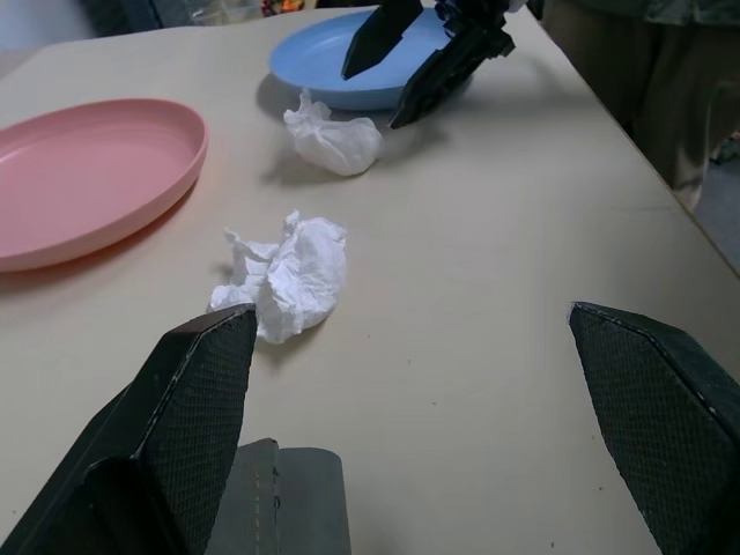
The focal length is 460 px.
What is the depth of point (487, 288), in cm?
21.7
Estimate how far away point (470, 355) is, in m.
0.192
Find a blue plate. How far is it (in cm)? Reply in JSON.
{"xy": [306, 60], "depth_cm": 43.6}
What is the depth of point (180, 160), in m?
0.326
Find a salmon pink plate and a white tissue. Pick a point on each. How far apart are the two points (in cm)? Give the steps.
Salmon pink plate: at (147, 149), depth ~ 34.7 cm
White tissue: at (291, 278), depth ~ 20.6 cm
Difference across the image ~ 16.9 cm
Depth difference = 34.7 - 20.6 = 14.1 cm
Distance = sqrt(difference across the image**2 + depth difference**2) = sqrt(16.9**2 + 14.1**2) = 22.0 cm
